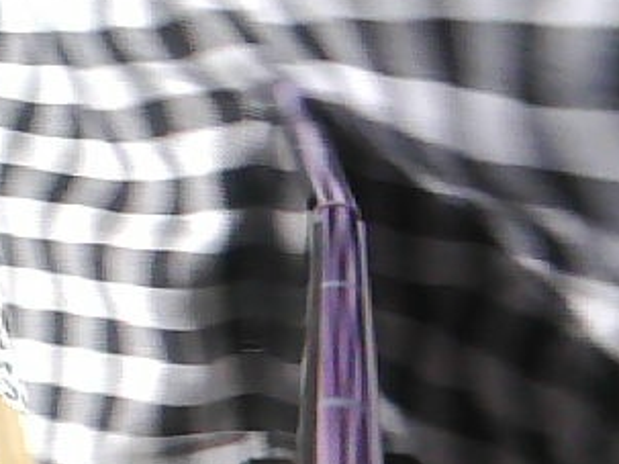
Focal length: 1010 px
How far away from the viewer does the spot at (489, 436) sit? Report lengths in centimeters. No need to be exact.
Depth: 21cm.
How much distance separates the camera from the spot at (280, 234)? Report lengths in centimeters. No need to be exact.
The depth is 24cm.
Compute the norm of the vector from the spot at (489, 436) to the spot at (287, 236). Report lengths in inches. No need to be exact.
3in
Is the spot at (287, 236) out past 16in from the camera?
No
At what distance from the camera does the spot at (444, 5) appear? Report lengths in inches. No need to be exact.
Close to 6in.
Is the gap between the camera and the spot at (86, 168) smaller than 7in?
No
